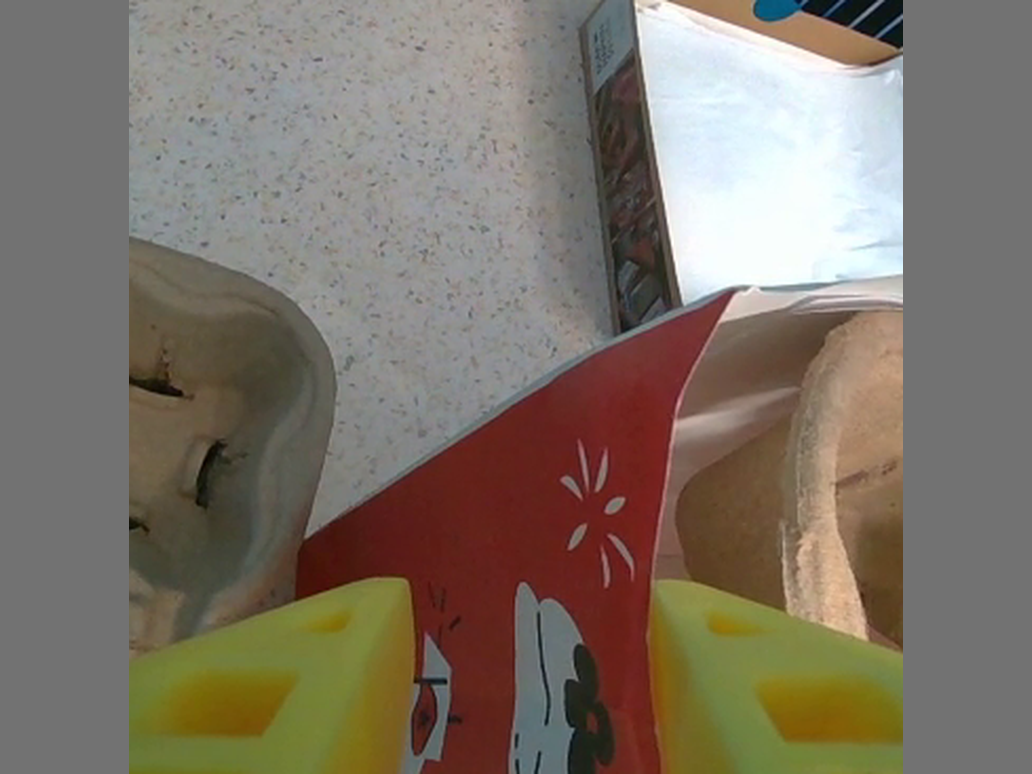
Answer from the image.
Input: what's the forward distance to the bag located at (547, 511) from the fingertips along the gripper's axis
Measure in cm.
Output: 3.8cm
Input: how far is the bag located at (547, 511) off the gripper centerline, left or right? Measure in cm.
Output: 0.3cm right
